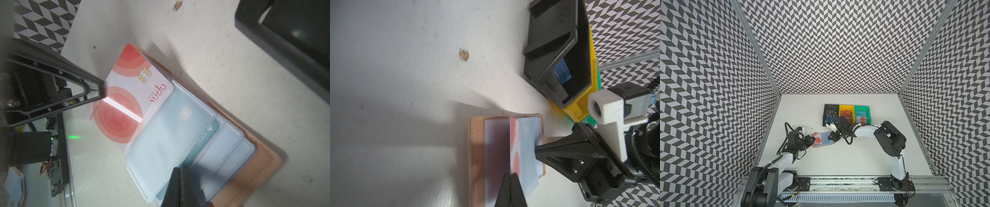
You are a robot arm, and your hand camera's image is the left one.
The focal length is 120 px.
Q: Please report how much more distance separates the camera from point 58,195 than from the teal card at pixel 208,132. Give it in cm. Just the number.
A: 16
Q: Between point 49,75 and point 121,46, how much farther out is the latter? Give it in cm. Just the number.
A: 6
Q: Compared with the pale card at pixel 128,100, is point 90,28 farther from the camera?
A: yes
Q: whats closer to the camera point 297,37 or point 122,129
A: point 297,37
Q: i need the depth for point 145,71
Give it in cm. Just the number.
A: 10
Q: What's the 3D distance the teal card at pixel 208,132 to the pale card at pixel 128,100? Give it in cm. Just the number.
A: 8
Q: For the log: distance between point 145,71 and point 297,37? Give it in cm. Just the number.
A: 9
